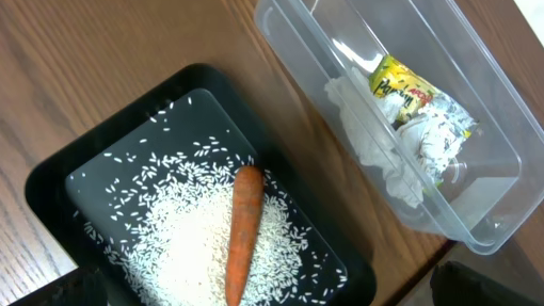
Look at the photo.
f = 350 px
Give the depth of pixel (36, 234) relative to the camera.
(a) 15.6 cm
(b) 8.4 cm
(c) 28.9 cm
c
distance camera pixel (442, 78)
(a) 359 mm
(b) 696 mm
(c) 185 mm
a
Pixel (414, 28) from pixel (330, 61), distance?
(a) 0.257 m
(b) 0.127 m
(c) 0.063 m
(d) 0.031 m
b
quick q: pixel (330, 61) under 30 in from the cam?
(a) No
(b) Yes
b
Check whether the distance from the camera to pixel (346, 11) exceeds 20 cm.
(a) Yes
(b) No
a
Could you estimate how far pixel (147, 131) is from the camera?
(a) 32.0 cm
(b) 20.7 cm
a
